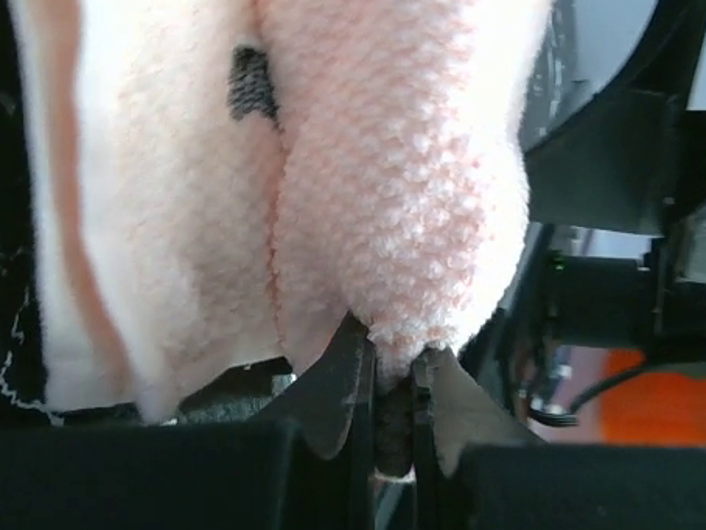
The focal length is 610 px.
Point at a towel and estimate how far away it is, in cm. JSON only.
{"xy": [276, 66], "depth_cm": 13.6}
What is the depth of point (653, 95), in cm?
22.0
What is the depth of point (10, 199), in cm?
9.7
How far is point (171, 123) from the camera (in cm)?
11.8
